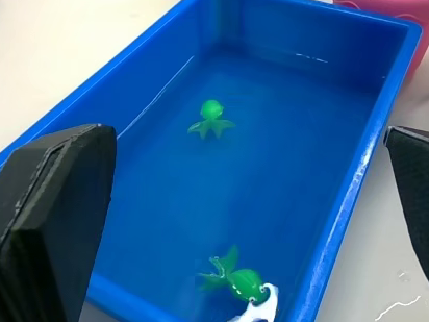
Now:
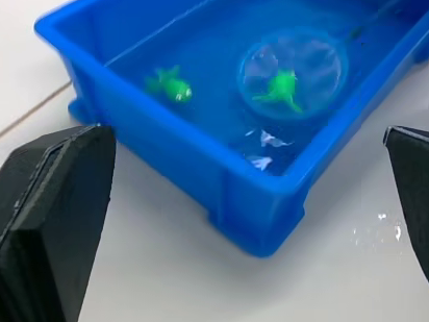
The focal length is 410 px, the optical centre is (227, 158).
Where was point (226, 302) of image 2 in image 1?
out of view
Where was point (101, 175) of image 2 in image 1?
on the gripper
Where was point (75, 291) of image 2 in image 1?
on the gripper
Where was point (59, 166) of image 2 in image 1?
on the gripper
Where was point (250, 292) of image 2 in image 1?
out of view
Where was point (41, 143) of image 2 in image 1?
on the gripper
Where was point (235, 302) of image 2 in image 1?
out of view
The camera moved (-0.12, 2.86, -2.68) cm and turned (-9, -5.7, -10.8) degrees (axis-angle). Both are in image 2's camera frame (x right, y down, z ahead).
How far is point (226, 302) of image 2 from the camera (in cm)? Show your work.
Same point in image 1: out of view, so can't triangulate
Depth ≈ 21.5 cm
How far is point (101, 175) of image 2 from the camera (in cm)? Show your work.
Same point in image 1: it moves with the camera, so can't triangulate
Depth ≈ 8.5 cm
